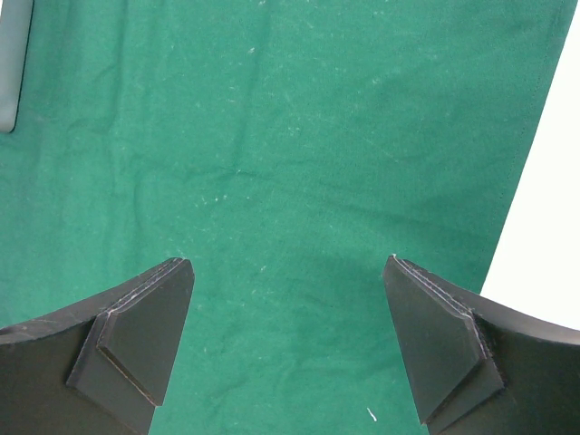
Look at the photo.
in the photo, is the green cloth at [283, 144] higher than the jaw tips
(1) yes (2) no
(1) yes
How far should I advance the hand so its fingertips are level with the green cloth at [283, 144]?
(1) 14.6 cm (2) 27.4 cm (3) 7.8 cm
(1) 14.6 cm
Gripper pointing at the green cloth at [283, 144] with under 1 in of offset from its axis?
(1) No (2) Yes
(1) No
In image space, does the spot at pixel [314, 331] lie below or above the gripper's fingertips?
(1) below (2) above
(1) below
